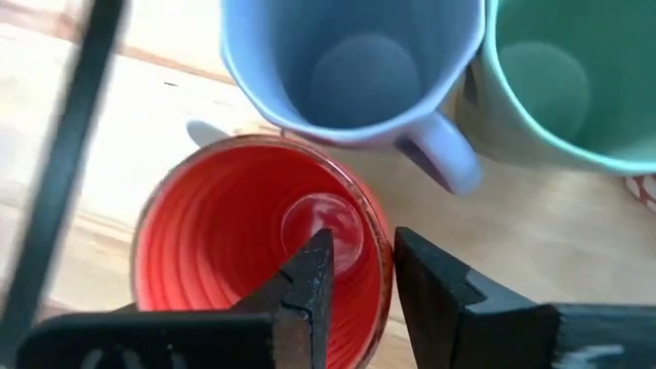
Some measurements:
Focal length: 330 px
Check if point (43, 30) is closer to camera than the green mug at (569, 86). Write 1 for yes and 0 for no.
0
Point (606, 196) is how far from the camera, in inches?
7.1 inches.
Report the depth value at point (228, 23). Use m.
0.115 metres.
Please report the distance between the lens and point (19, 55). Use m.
0.306 metres.
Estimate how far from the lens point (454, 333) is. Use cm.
6.4 centimetres.
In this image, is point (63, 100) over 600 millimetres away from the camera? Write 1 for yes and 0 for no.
0
